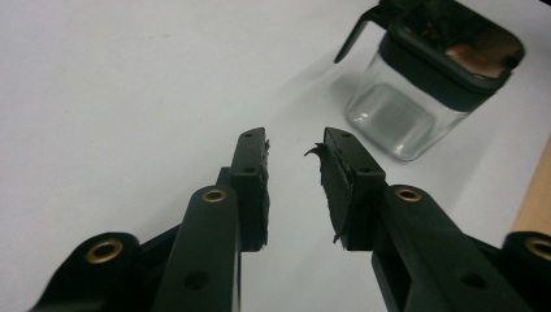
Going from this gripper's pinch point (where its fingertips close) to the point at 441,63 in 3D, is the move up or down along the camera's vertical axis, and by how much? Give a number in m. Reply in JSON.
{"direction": "up", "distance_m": 0.055}

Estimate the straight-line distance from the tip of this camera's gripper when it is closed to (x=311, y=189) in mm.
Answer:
95

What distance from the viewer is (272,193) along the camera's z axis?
196 millimetres

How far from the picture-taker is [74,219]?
0.164 meters

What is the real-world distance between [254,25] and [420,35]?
6.75 inches

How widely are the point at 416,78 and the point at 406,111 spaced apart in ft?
0.100

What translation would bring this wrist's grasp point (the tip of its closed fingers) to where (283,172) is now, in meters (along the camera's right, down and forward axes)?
(-0.004, 0.010, 0.094)

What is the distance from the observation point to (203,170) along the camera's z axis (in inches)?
7.66

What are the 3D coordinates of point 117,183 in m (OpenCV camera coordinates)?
(-0.101, 0.018, 0.179)

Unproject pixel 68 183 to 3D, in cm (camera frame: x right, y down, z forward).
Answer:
(-12.9, 1.7, 17.4)

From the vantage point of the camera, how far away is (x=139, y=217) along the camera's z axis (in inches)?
6.74

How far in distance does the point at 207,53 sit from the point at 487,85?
0.210 m

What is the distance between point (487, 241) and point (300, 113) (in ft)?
0.560

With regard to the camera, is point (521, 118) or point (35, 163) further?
point (521, 118)

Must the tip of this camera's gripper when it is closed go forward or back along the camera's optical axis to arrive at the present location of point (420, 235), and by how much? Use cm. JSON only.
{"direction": "back", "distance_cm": 5.7}

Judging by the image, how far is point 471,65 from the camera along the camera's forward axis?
15.9 cm

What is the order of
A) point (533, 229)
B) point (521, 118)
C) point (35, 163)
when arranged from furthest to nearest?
point (521, 118), point (533, 229), point (35, 163)

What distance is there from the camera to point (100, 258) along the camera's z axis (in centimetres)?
6.0

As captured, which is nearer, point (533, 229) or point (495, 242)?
point (495, 242)

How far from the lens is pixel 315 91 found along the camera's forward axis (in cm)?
25.3

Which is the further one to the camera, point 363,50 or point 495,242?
point 363,50

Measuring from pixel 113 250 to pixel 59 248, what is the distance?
0.420ft

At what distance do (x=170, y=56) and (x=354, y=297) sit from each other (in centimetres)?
23.2

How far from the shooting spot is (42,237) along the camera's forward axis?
157mm

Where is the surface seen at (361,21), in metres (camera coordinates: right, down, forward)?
(0.063, -0.098, 0.204)

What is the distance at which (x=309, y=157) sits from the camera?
0.216 meters

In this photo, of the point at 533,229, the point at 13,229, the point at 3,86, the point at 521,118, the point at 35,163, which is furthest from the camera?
the point at 521,118
